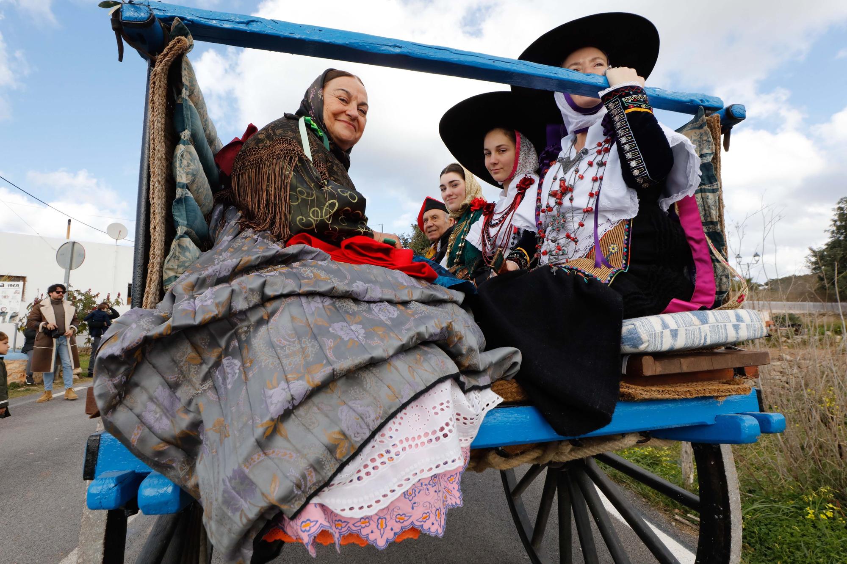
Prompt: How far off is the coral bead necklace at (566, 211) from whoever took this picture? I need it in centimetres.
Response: Maybe 178.7 cm.

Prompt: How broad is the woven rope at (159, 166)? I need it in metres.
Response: That'd be about 0.043 m.

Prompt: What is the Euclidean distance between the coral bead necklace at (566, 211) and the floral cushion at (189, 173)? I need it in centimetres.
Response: Best guess: 117.1 cm.

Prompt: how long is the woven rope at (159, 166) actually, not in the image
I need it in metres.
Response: close to 0.649 m

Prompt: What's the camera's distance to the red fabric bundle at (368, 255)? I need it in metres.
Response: About 1.352 m.

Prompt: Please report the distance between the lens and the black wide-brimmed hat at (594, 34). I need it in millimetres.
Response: Around 1846 mm.

